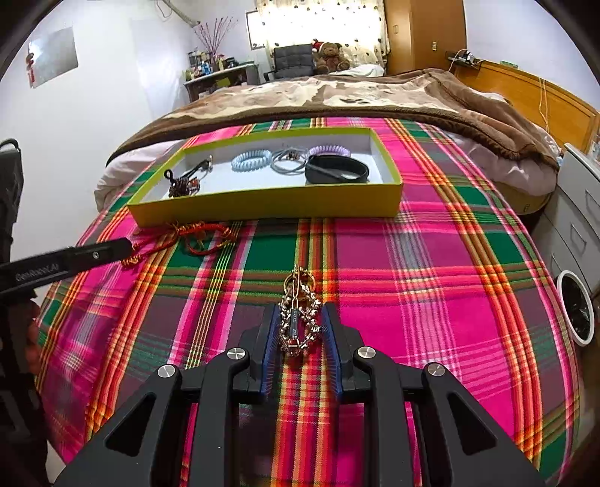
So how far away from us is the spot at x=217, y=215 in this picture? Give it in cm.
~20.1 cm

How far from the camera would you say the spot at x=108, y=224 is? Give it in cm.
~24.4 cm

Judging by depth only, is the spot at x=289, y=395 nearer to the viewer than the spot at x=155, y=176?
yes

